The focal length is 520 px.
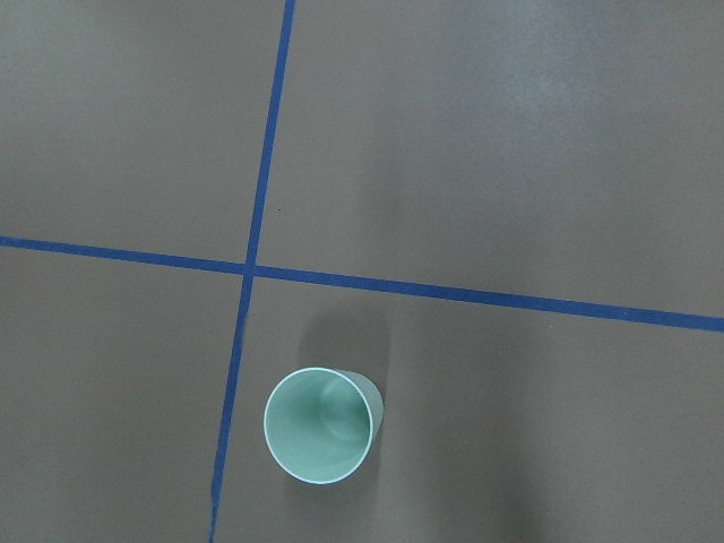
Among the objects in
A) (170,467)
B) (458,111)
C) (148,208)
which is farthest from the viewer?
(148,208)

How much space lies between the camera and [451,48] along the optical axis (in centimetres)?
44.6

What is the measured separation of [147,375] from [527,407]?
13.33 inches

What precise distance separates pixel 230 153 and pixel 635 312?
37.1 centimetres

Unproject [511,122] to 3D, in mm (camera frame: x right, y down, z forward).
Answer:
(122, -120, 427)

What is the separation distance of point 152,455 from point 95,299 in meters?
0.160

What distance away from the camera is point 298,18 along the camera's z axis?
1.596ft

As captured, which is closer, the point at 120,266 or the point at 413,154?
the point at 413,154

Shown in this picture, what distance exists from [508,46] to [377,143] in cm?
13.4

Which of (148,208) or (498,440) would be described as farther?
(148,208)

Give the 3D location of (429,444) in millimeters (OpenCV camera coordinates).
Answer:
(54, 140, 417)

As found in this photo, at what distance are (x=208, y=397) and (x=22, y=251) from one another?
0.262 metres

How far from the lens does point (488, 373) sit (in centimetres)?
41.1

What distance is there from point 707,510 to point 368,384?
255mm

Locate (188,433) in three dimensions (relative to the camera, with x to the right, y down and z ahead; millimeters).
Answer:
(-157, 148, 471)

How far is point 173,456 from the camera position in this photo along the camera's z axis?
47.2cm

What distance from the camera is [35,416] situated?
513mm

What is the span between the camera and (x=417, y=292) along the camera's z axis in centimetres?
43.2

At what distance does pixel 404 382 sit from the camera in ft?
1.400

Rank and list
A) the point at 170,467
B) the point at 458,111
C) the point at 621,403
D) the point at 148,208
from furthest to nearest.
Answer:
the point at 148,208 > the point at 170,467 > the point at 458,111 > the point at 621,403

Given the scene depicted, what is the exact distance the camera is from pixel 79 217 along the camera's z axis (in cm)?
52.5

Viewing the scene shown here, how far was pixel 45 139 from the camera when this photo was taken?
54.6 cm

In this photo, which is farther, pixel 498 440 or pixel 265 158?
pixel 265 158
